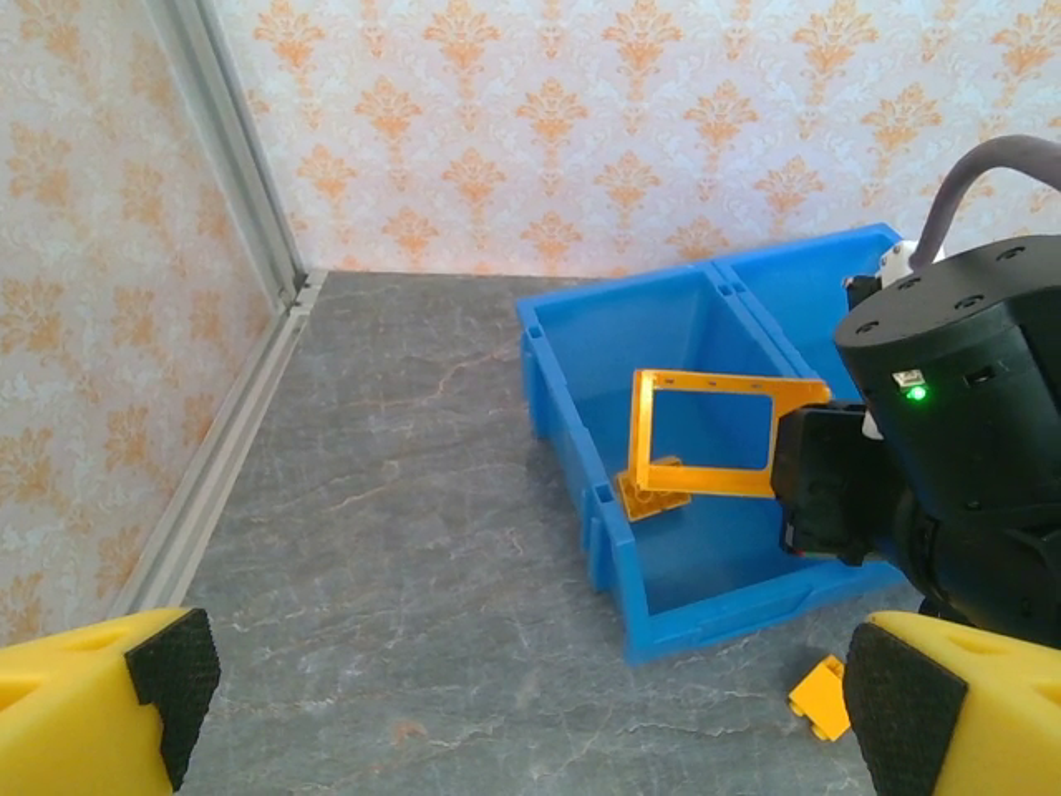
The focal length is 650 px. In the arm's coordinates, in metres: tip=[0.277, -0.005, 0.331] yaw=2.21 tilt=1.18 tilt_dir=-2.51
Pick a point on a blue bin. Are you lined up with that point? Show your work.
Blue bin: pixel (698, 576)
Going straight down, the gripper lands: below the image
Gap right in the image ≈ 0.112 m
Gap up in the image ≈ 0.169 m
Image right, in the arm's axes = (cos(yaw), sin(yaw)) = (cos(2.21), sin(2.21)) = (-0.597, 0.803)
Image up, in the arm's axes = (-sin(yaw), cos(yaw)) = (-0.803, -0.597)
Move = gap right × image right + gap up × image up = 0.112 × (-0.597, 0.803) + 0.169 × (-0.803, -0.597) = (-0.203, -0.011) m
Goal = tip + move = (0.277, -0.005) + (-0.203, -0.011) = (0.074, -0.016) m
Length of the move = √((-0.203)² + (-0.011)²) = 0.203 m
Lined up (within 0.02 m)? 0.203 ≥ 0.02, so no
